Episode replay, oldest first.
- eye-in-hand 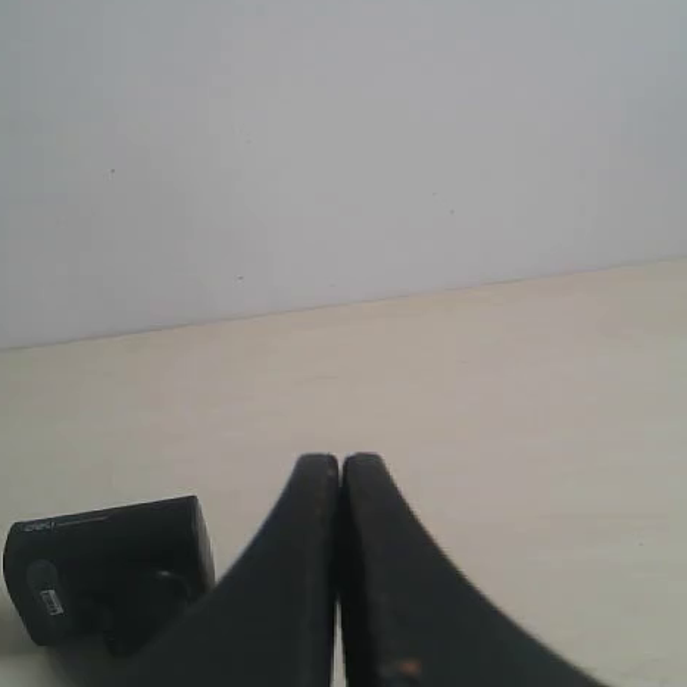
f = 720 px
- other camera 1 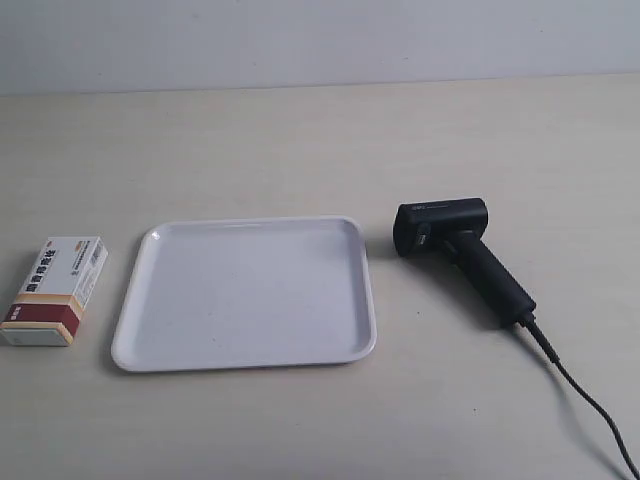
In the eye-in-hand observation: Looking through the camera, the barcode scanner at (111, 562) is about 0.359 m away.
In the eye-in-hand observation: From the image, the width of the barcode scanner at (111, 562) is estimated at 0.096 m.
